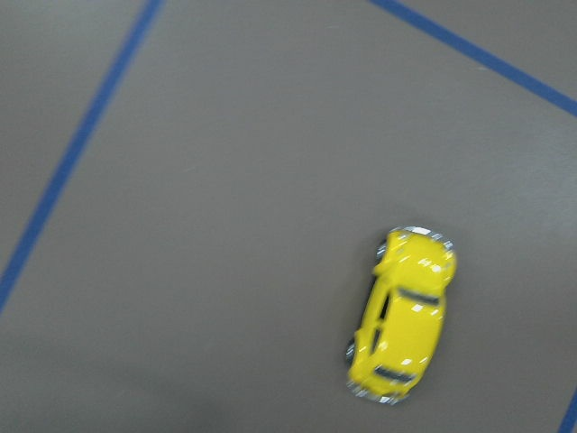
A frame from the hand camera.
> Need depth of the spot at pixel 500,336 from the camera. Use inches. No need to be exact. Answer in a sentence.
From the lens, the spot at pixel 500,336 is about 12 inches away.
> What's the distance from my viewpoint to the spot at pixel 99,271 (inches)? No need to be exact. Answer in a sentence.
The camera's distance to the spot at pixel 99,271 comes out to 11 inches.
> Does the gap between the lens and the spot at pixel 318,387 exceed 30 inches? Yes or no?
No
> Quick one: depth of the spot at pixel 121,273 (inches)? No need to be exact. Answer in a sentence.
Along the camera's viewing axis, the spot at pixel 121,273 is 11 inches out.
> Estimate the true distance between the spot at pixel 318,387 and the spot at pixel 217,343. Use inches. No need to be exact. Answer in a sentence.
The distance of the spot at pixel 318,387 from the spot at pixel 217,343 is about 3 inches.
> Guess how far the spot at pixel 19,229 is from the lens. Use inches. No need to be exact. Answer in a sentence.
Measured from the camera, the spot at pixel 19,229 is 11 inches away.
